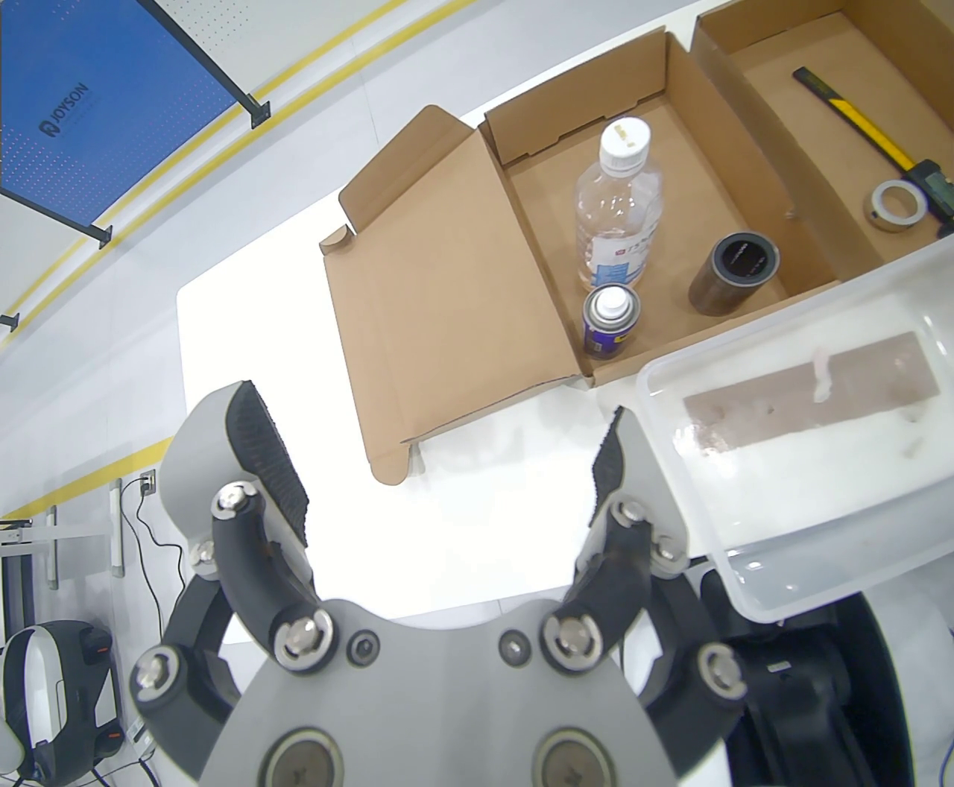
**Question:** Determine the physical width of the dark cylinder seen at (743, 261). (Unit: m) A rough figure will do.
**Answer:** 0.05 m

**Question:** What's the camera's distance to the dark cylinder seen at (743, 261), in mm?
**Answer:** 296 mm

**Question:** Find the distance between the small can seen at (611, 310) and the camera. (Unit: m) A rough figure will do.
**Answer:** 0.28 m

